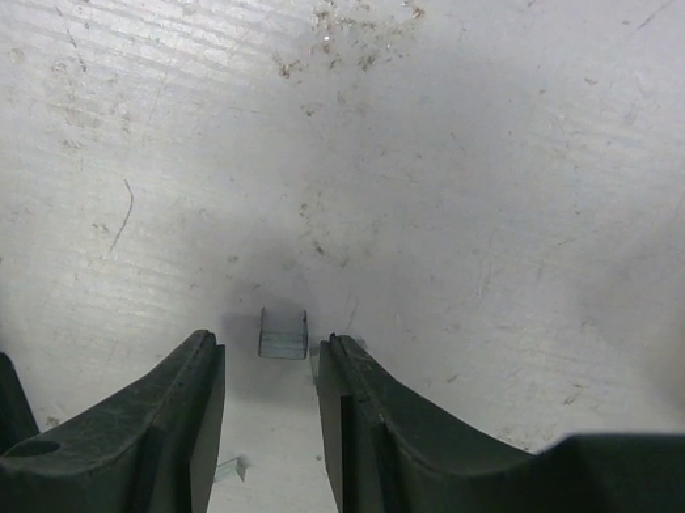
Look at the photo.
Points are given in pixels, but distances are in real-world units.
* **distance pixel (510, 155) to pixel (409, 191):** 2.8 centimeters.
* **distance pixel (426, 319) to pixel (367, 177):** 4.5 centimeters.
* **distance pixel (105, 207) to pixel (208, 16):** 5.6 centimeters.
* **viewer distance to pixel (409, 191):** 15.4 centimeters.
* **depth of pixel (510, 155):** 15.4 centimeters.
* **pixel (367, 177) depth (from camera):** 15.2 centimeters.
